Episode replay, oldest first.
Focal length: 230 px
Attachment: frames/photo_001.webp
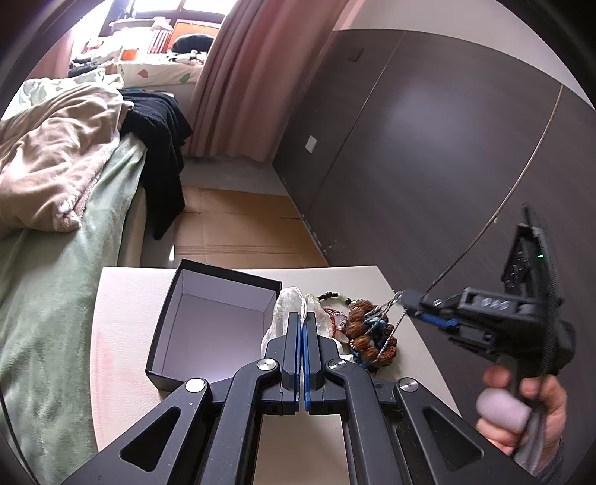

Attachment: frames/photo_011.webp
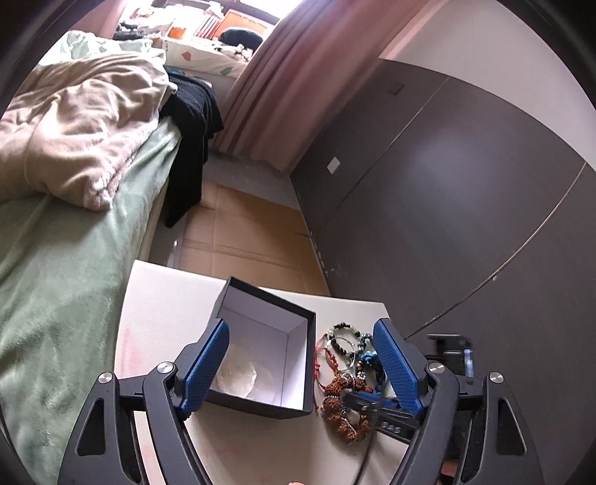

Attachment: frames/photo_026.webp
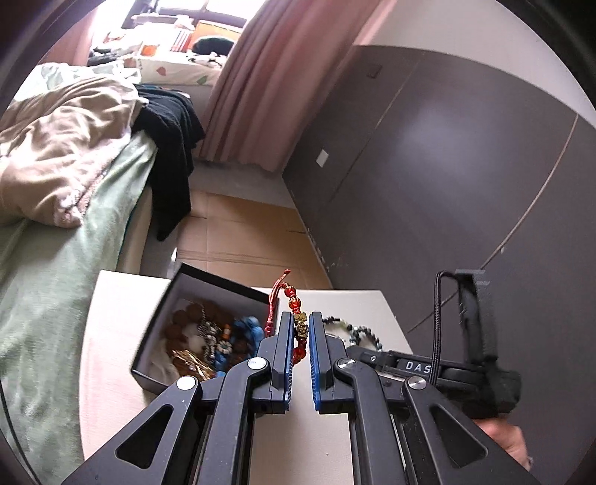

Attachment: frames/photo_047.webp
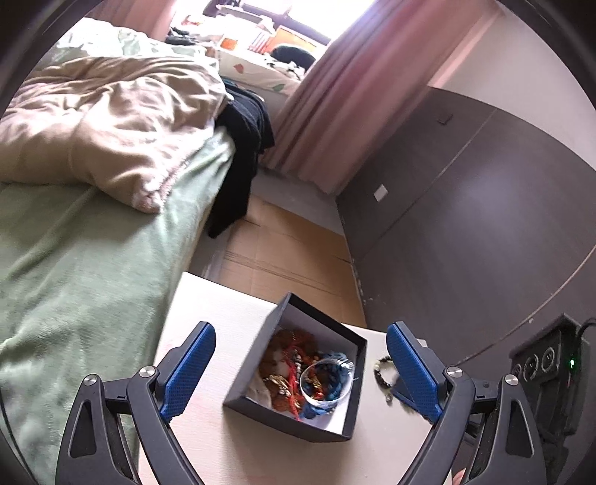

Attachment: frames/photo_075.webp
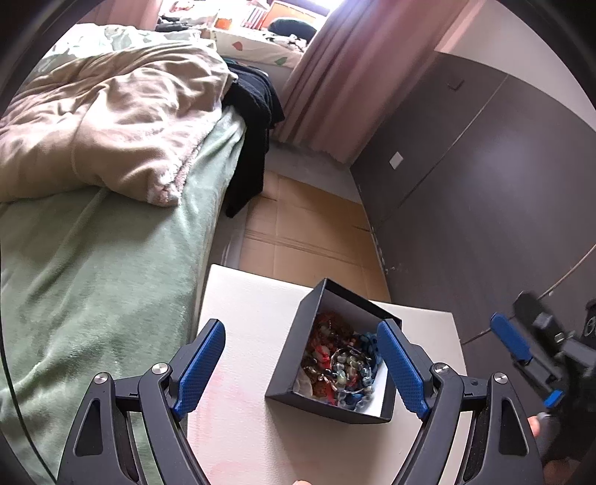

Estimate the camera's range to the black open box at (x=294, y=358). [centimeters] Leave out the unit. 17.4
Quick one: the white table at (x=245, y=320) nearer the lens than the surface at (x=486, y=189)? yes
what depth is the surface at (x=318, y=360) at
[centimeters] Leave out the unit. 20.3
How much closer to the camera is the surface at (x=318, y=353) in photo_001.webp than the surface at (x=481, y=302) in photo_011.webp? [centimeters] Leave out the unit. 43.7
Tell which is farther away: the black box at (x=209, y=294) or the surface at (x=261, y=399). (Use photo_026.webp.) black box at (x=209, y=294)
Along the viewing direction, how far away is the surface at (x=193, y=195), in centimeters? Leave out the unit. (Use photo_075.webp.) 29.0
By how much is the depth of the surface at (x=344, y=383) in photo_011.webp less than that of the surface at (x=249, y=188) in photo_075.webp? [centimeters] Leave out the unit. 64.9
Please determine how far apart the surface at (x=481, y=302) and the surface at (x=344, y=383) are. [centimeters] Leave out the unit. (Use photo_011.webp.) 56.3
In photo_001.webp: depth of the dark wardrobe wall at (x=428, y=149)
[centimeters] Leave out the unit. 62.9
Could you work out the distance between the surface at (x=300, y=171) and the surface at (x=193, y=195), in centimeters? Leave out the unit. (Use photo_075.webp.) 114.6
